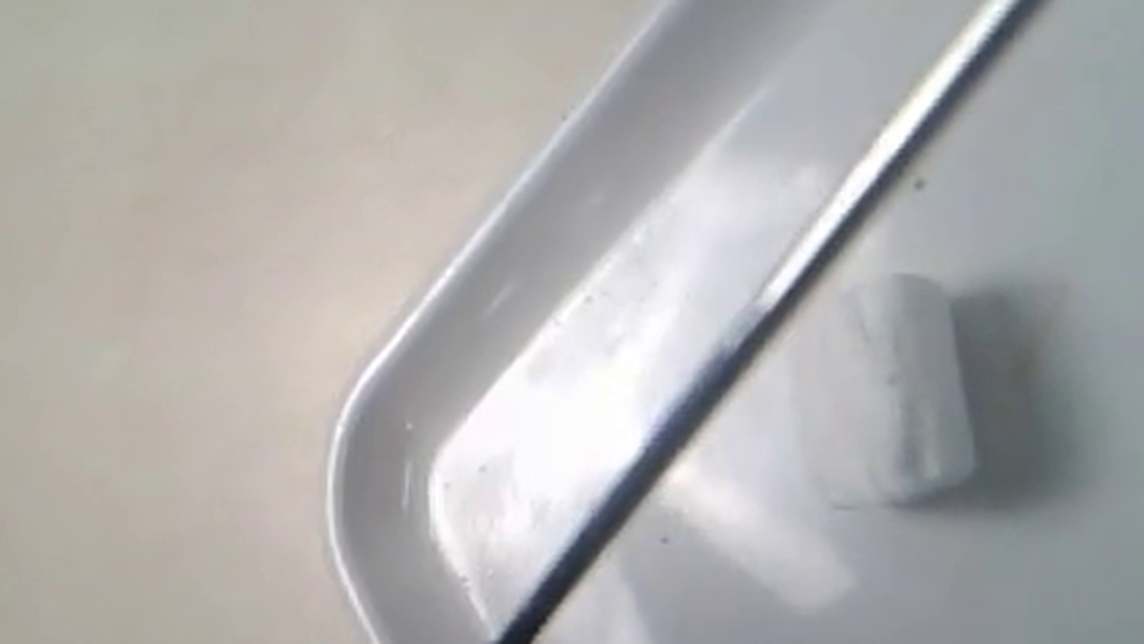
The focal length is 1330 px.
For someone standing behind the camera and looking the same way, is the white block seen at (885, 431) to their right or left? right
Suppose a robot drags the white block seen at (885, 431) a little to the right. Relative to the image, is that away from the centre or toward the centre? away from the centre
